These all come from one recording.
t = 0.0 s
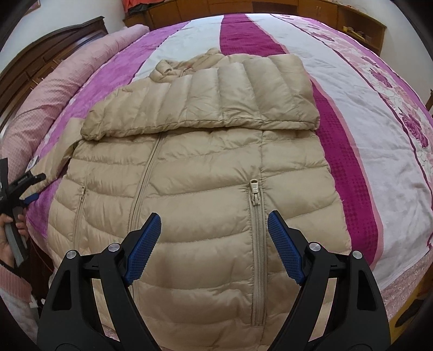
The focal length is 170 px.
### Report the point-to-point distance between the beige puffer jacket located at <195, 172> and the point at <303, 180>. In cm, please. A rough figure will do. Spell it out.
Eleven centimetres.

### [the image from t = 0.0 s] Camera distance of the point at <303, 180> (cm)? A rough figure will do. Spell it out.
Fifteen centimetres.

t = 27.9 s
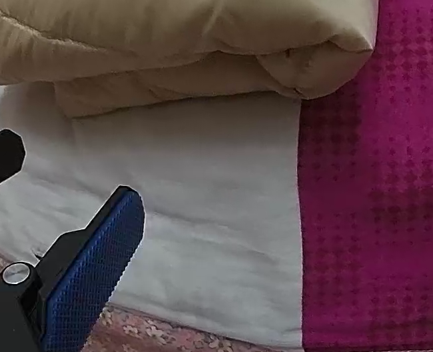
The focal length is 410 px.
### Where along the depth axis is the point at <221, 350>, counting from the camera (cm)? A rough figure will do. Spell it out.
Eighteen centimetres.

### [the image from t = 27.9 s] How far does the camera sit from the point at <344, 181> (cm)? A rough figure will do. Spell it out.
Fifteen centimetres.

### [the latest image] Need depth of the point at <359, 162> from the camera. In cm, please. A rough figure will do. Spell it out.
Fourteen centimetres.

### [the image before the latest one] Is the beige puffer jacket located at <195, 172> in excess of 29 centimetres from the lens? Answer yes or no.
No.

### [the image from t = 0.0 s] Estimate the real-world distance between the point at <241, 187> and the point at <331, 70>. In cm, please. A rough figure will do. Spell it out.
Thirty-eight centimetres.

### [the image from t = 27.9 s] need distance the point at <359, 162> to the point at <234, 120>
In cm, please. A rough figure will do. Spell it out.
Five centimetres.

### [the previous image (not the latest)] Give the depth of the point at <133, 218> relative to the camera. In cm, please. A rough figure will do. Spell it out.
Sixteen centimetres.

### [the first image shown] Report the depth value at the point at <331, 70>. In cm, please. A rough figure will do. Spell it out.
Twenty-six centimetres.

